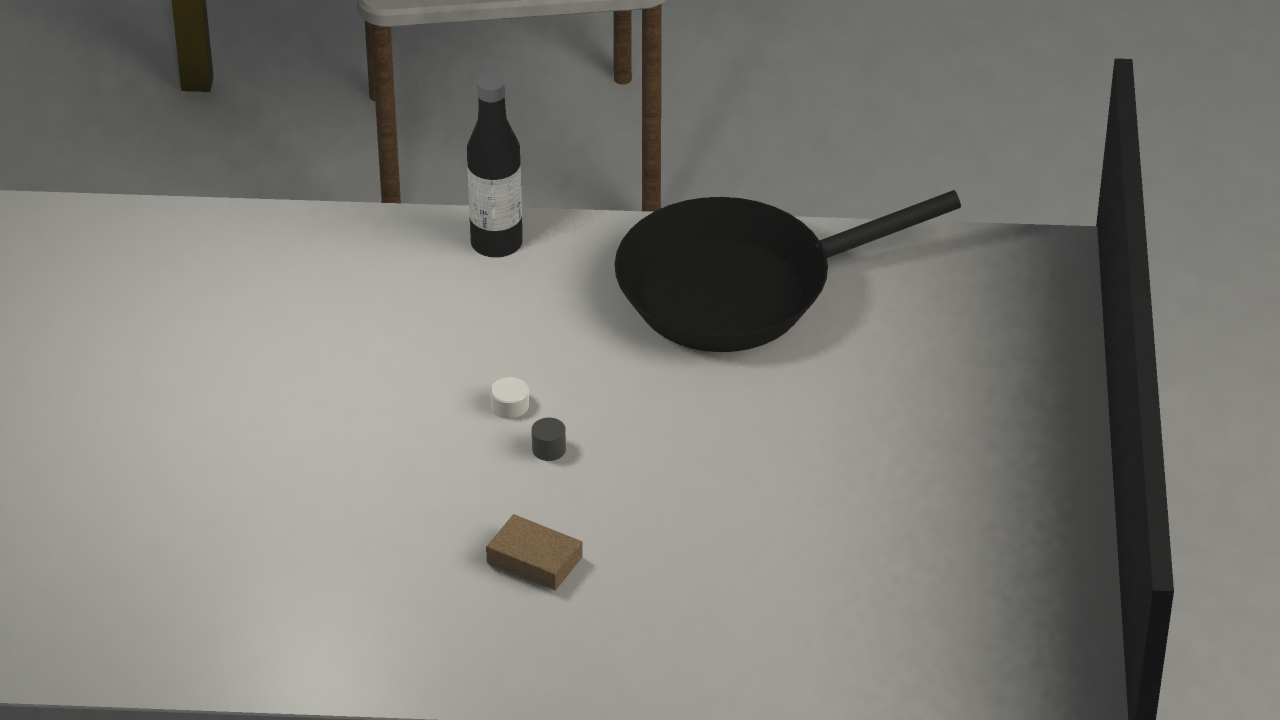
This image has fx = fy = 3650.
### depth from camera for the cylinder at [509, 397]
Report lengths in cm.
397

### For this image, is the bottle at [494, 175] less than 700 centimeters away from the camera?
yes

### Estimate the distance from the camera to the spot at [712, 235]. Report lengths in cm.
420

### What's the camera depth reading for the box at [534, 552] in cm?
380

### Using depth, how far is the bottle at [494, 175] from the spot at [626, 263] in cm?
18

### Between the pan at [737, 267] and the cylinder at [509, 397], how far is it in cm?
35

